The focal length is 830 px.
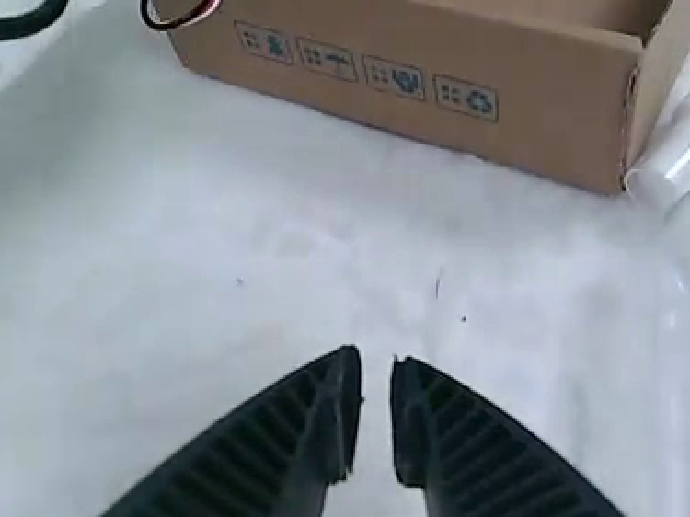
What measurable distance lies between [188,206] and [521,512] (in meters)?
0.20

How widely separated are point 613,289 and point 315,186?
0.326 ft

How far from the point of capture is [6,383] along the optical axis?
0.24 meters

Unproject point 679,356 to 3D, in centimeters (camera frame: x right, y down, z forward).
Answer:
(8.7, 2.5, 21.0)

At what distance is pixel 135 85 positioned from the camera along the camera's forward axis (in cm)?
31.9

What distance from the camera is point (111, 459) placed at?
224mm

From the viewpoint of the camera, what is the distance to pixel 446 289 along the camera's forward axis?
0.771 ft

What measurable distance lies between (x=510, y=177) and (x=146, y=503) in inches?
7.00

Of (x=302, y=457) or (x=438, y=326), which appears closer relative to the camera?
(x=302, y=457)

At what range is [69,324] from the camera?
0.828 ft

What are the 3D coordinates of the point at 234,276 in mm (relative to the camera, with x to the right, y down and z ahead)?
(-33, 6, 254)

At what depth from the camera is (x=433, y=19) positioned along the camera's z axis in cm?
21.8

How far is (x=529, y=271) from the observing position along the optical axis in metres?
0.23

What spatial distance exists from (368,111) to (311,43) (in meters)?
0.03

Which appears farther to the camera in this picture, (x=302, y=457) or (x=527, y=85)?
(x=527, y=85)

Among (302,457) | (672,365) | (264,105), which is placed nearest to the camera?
(302,457)

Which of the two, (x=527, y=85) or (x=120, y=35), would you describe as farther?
(x=120, y=35)

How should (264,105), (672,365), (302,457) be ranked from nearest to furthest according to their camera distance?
(302,457) < (672,365) < (264,105)

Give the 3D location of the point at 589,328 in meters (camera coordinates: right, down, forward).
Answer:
(0.066, 0.019, 0.221)

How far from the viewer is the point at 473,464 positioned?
0.11m

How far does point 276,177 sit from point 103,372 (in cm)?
8.2

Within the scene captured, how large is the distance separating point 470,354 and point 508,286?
0.078ft

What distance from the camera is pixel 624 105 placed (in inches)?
8.16
